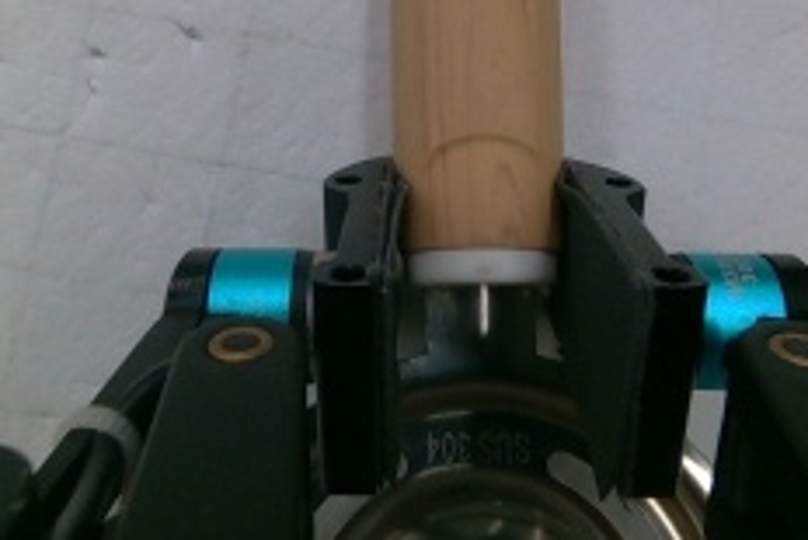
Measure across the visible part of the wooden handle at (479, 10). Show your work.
Actual size: about 1.9 cm
Edges: (395, 12), (556, 9)
Size in the image = sqrt((556 - 395)^2 + (12 - 9)^2) = 161 px
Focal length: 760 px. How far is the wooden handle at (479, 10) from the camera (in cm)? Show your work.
Distance from the camera = focal length * actual size / size in the image = 760 * 1.9 / 161 = 9.0 cm
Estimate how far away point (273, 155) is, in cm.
11.1
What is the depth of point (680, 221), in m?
0.113
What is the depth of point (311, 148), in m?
0.112
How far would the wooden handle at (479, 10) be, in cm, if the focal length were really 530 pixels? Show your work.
Distance from the camera = focal length * actual size / size in the image = 530 * 1.9 / 161 = 6.3 cm
